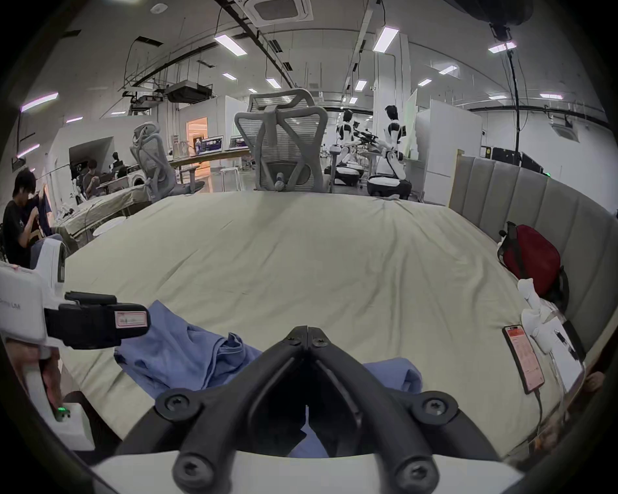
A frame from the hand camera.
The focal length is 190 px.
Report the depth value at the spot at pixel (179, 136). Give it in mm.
5393 mm.

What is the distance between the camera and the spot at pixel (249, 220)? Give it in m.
0.655 m.

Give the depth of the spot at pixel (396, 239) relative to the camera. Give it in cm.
54.0 cm.

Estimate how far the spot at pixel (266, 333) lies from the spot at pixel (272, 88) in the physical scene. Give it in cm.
849.3 cm.

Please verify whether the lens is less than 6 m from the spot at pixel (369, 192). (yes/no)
Yes.

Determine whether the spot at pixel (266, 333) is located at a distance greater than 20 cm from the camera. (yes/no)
Yes.

